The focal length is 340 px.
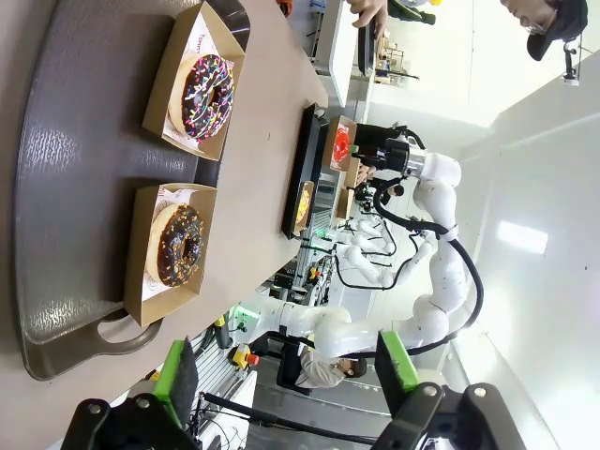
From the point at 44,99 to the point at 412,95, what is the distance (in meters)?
4.65

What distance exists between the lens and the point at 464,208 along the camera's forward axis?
14.986 ft

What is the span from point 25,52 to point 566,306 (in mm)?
2939

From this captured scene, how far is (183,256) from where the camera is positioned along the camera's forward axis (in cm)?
36.8

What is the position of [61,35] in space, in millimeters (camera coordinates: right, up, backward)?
(-165, 139, -171)

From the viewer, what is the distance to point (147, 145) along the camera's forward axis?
12.30 inches

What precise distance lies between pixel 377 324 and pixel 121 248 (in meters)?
0.93

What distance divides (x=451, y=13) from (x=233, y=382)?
15.462ft

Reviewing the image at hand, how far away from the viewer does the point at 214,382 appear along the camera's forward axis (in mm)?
1046

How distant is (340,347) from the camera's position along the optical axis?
104.2 centimetres

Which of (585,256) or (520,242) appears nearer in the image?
(585,256)

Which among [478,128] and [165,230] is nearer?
[165,230]

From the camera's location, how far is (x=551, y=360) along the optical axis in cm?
192.3

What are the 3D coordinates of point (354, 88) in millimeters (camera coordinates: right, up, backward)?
(766, 1804, -3982)

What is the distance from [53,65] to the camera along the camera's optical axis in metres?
0.17

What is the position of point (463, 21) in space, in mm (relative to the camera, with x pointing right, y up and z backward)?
(2198, 2732, -3421)

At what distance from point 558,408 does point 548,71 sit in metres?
3.20

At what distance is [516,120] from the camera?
330.0 centimetres

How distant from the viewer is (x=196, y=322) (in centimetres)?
52.0

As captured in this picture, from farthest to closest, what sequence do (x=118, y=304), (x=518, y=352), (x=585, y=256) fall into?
(x=518, y=352) → (x=585, y=256) → (x=118, y=304)

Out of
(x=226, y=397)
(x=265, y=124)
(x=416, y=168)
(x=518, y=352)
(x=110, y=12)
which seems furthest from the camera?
(x=518, y=352)

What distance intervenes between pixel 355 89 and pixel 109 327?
4.25 m

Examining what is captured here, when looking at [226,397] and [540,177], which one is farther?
[540,177]
